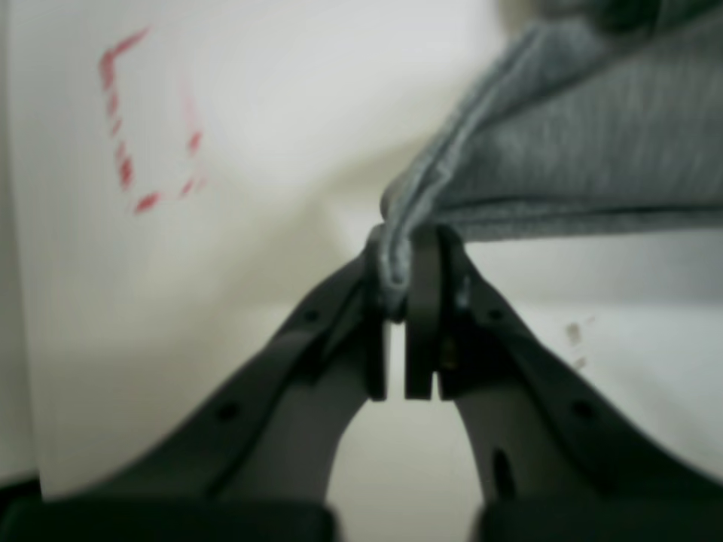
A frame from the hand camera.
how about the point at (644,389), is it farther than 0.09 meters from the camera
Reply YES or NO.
YES
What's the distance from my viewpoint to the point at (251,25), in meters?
0.323 meters
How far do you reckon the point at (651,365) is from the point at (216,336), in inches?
10.8 inches
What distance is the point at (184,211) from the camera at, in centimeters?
33.9 centimeters
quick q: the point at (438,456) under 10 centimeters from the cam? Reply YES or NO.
NO
